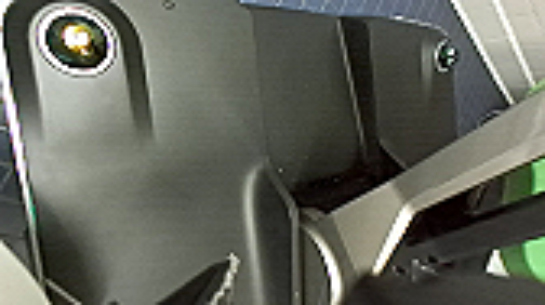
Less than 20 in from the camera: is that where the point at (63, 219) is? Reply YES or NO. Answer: YES.
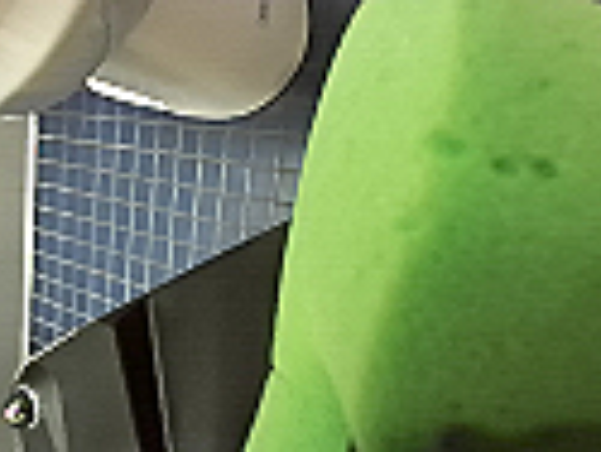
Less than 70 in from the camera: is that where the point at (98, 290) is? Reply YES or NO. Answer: YES.
